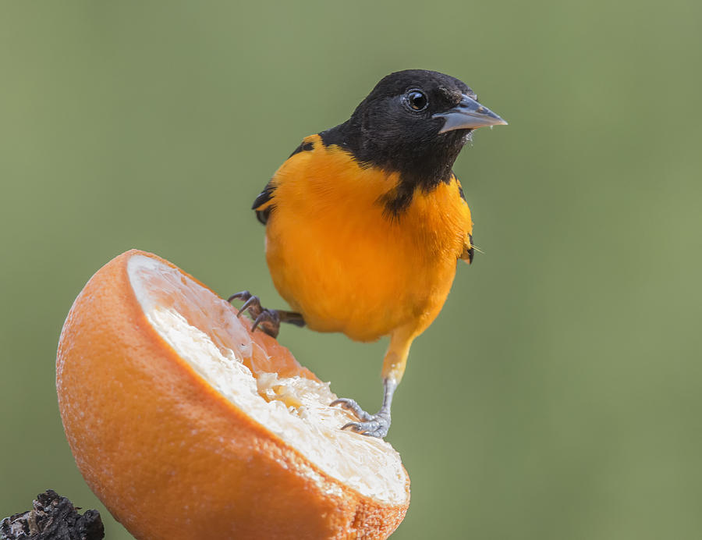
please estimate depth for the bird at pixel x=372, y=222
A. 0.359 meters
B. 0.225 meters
B.
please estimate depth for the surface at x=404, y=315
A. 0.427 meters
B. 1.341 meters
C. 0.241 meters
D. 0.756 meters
C.
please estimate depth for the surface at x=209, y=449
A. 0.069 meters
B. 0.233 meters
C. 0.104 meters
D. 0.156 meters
D.
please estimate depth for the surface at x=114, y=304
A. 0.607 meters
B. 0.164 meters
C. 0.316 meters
B.
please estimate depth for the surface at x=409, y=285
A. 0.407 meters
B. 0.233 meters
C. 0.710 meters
B.
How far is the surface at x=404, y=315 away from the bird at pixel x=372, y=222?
0.026 meters
